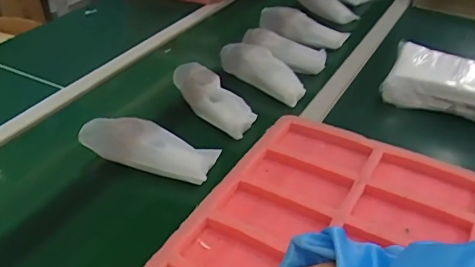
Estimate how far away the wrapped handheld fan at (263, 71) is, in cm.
91.0
